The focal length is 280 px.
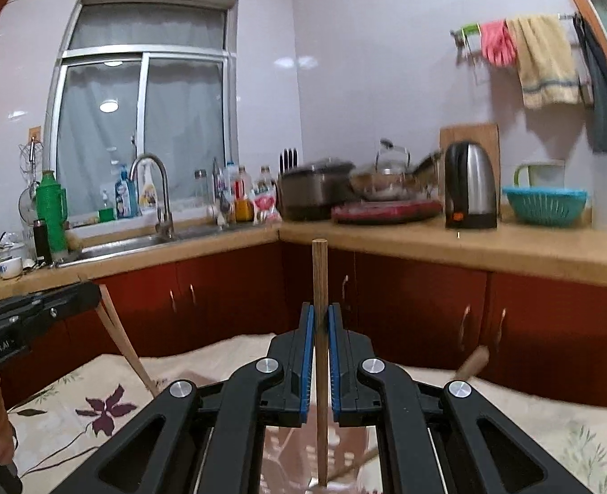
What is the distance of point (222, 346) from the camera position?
59.4cm

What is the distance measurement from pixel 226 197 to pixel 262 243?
0.47m

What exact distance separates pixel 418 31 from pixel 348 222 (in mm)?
964

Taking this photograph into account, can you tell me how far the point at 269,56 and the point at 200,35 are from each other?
1.744ft

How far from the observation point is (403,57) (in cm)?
99.3

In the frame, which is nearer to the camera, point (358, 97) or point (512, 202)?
point (512, 202)

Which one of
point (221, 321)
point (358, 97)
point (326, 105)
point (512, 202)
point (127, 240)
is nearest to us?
point (512, 202)

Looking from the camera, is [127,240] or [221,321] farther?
[127,240]

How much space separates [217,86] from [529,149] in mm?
1727

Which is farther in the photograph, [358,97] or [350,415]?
[358,97]

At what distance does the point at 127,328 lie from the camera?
68.5 cm

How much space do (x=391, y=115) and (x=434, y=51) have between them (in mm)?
385

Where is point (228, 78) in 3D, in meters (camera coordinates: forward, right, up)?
(1.448, -0.484, 1.035)

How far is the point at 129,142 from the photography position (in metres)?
1.23

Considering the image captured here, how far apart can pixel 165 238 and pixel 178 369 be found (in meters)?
0.63

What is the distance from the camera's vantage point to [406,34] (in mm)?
939

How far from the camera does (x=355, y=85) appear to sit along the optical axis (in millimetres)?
1258

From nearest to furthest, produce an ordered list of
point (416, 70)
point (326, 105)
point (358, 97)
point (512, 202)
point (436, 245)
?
1. point (436, 245)
2. point (512, 202)
3. point (416, 70)
4. point (358, 97)
5. point (326, 105)

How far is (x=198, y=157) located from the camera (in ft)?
4.91

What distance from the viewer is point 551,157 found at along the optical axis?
0.62m

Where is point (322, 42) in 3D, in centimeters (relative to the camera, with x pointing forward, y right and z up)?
(136.4, 9.2, 125.5)

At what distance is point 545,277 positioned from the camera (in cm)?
33.6

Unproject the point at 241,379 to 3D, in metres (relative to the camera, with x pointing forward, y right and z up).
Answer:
(0.072, -0.018, -0.038)
